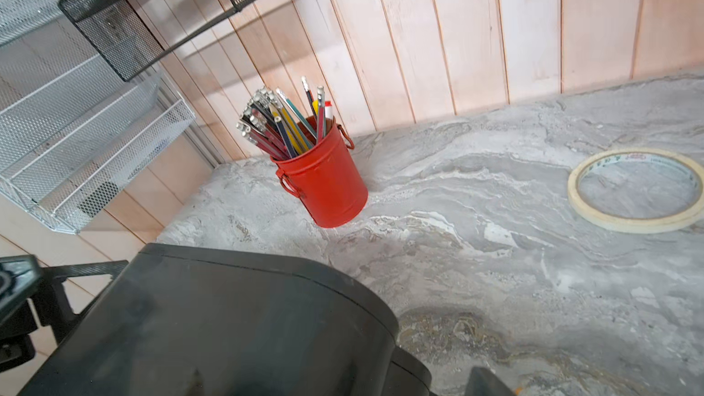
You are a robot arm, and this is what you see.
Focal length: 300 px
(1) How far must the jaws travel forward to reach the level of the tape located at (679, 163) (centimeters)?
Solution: 19.5 centimeters
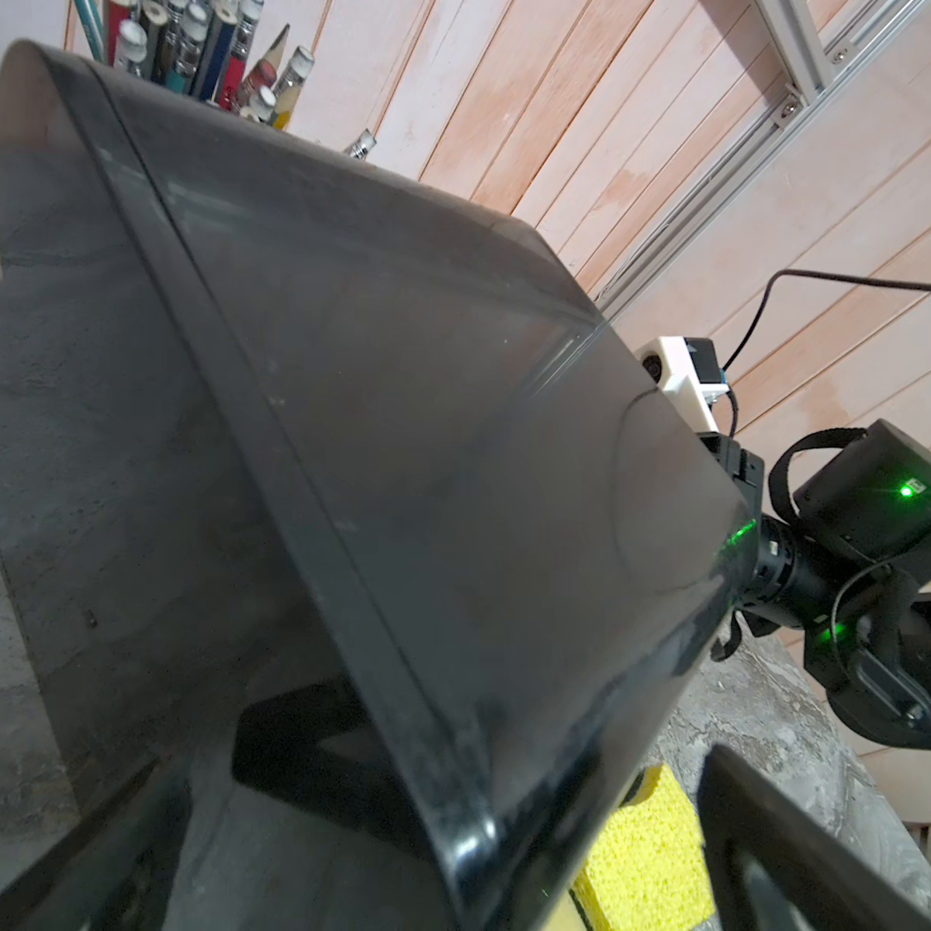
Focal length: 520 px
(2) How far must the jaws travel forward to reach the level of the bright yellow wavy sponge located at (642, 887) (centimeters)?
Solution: 9.3 centimeters
